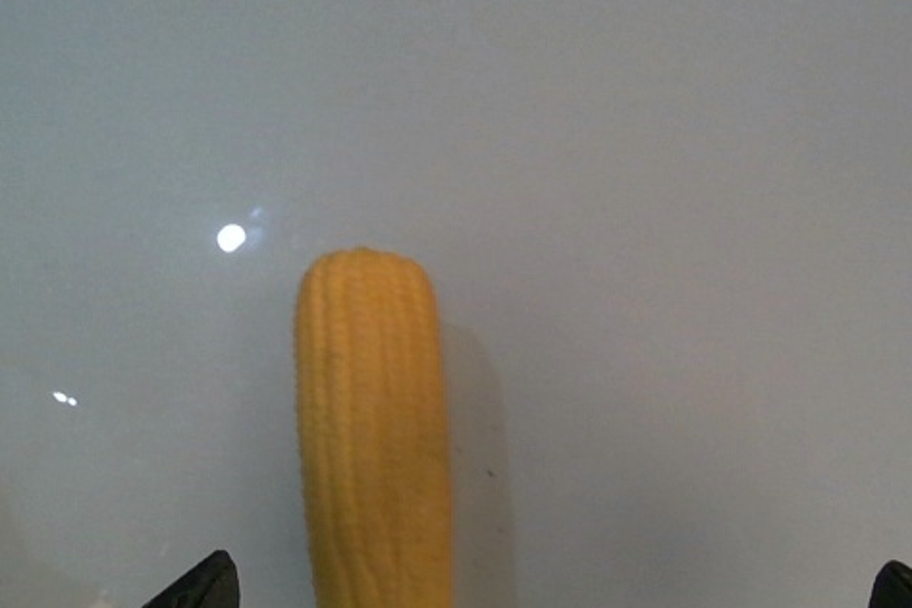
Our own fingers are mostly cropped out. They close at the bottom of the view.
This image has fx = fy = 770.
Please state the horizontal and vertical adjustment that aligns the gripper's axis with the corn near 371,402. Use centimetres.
4.1 to the left, 3.4 down
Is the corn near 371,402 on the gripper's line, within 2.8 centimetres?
no
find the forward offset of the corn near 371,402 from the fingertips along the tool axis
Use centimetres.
10.9
